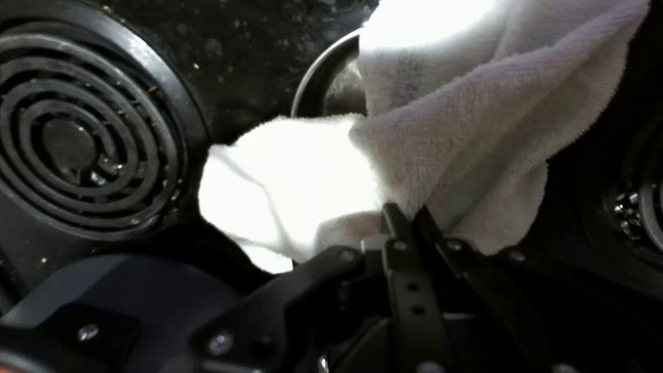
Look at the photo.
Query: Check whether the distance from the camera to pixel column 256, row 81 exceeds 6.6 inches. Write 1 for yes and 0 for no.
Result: 1
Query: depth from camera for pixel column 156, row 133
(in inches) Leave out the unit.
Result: 10
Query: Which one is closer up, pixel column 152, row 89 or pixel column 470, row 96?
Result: pixel column 470, row 96
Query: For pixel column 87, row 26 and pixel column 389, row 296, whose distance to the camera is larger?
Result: pixel column 87, row 26
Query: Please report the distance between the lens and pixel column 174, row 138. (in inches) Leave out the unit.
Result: 10
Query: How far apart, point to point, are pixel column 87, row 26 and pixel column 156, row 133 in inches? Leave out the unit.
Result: 3
